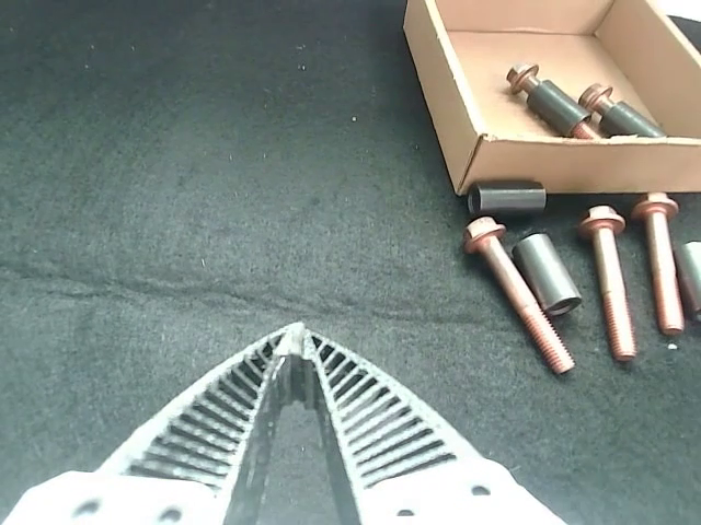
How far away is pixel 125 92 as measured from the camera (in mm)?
265

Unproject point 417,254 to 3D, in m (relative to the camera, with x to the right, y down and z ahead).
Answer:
(0.035, 0.000, 0.228)

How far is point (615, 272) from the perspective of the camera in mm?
221

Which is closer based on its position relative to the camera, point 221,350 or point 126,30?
point 221,350

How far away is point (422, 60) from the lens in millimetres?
293

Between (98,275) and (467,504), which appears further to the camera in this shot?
(98,275)

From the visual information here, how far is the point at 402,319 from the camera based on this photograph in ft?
0.684

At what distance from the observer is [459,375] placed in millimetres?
197

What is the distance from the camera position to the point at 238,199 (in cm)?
23.4

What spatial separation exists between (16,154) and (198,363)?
13.9 cm

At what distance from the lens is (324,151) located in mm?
258

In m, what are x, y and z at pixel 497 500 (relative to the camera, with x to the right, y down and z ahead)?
(0.023, 0.036, 0.072)

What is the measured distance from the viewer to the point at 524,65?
29.1cm

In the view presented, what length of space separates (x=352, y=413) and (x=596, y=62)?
324mm

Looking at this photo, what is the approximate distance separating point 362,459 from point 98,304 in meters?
0.150

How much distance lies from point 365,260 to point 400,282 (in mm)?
18

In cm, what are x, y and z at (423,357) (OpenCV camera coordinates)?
(3.3, 4.1, 20.0)

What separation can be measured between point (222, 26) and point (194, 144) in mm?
103

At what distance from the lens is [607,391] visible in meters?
0.200

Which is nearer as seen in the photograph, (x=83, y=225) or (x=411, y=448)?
(x=411, y=448)

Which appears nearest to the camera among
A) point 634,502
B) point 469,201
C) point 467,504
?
point 467,504

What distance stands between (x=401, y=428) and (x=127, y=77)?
0.839 ft

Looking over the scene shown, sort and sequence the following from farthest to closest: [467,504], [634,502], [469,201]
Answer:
1. [469,201]
2. [634,502]
3. [467,504]
